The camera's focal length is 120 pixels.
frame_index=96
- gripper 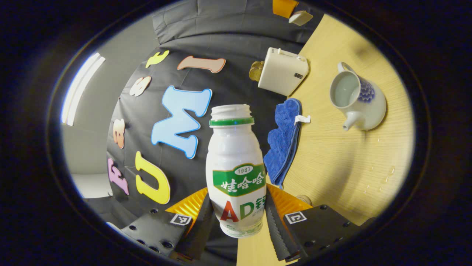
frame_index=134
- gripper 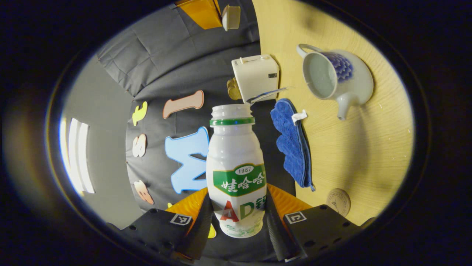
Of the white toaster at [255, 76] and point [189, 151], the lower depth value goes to the white toaster at [255, 76].
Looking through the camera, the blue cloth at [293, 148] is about 365mm away.
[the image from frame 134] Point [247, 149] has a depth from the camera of 91mm.
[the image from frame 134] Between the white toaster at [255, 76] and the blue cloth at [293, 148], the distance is 319mm.
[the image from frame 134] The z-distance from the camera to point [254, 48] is 662mm.
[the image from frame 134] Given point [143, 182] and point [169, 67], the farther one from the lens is point [169, 67].
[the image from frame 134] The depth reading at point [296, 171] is 371mm.
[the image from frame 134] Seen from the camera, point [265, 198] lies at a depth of 102mm.
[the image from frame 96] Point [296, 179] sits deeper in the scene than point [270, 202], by 199mm.
